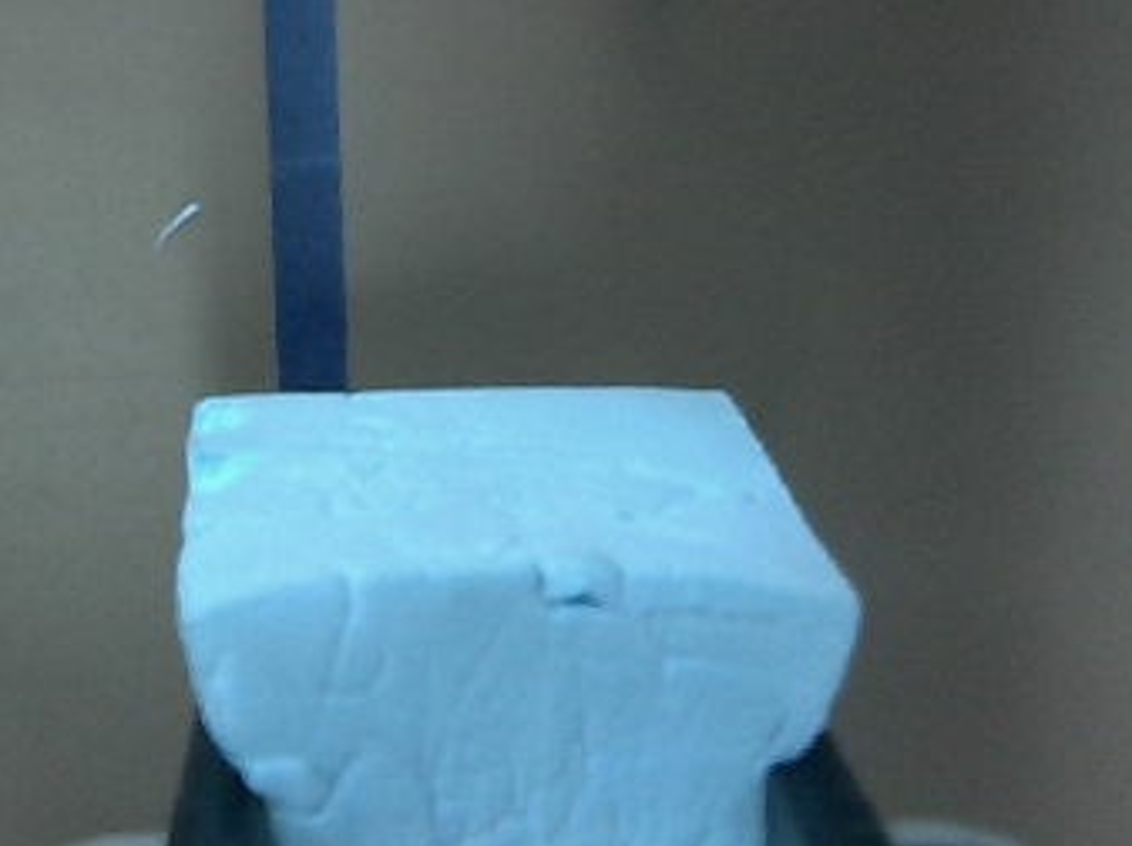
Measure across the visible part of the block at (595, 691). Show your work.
Actual size ~ 5.3 cm
Edge pixels: (196, 691), (834, 691)
Size in pixels = 834 - 196 = 638 px
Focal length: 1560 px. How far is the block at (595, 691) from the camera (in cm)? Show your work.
Depth = focal length * actual size / size in pixels = 1560 * 5.3 / 638 = 13.0 cm
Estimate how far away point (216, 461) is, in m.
0.149
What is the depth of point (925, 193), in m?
0.223
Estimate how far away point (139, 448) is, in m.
0.219
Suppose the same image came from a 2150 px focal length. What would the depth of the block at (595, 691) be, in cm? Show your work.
Depth = focal length * actual size / size in pixels = 2150 * 5.3 / 638 = 17.9 cm
